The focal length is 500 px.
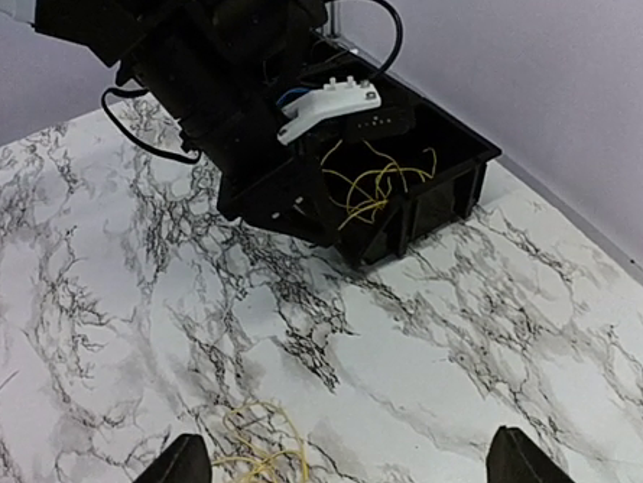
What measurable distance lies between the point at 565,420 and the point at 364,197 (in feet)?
0.99

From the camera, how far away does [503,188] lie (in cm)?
54.3

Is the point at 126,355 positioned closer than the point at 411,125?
No

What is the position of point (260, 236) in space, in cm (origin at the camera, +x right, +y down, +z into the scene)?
(-6.1, -0.5, 49.9)

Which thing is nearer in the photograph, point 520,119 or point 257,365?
point 257,365

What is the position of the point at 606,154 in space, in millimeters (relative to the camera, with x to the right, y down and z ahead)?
(301, -89, 462)

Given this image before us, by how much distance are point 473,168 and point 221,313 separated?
266 millimetres

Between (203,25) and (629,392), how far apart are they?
432 millimetres

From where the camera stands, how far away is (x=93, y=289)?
1.487 feet

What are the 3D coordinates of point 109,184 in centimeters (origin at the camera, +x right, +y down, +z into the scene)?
(-25.7, -6.6, 56.2)

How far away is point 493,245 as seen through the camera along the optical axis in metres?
0.48

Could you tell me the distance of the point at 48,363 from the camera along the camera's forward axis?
0.40 meters

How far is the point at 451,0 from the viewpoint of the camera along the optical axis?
574mm

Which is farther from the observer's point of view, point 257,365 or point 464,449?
point 257,365

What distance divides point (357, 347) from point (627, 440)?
243mm

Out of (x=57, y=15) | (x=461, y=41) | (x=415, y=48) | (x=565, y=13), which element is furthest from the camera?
(x=415, y=48)

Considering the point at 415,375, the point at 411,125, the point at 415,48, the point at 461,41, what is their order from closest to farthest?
the point at 411,125 < the point at 415,375 < the point at 461,41 < the point at 415,48

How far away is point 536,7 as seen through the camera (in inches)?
18.20

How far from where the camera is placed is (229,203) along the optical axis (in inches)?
12.89

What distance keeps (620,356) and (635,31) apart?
11.89 inches

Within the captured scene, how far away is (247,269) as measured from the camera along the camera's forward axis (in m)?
0.47

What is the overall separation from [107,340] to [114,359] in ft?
0.07

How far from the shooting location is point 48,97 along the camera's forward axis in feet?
2.27
